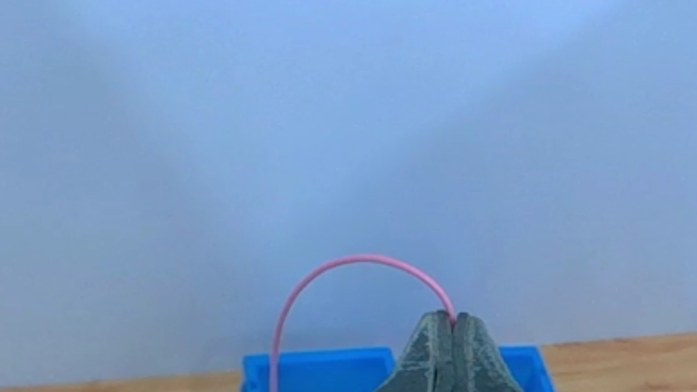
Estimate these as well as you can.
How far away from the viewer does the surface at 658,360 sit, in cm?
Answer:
Approx. 102.9 cm
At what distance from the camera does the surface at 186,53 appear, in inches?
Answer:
Approx. 25.6 in
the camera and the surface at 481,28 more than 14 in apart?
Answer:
Yes
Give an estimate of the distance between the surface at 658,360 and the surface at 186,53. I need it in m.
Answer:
Approx. 0.756 m
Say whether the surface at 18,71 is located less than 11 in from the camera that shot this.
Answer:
No
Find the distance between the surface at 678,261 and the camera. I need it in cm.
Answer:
Approx. 97.5 cm
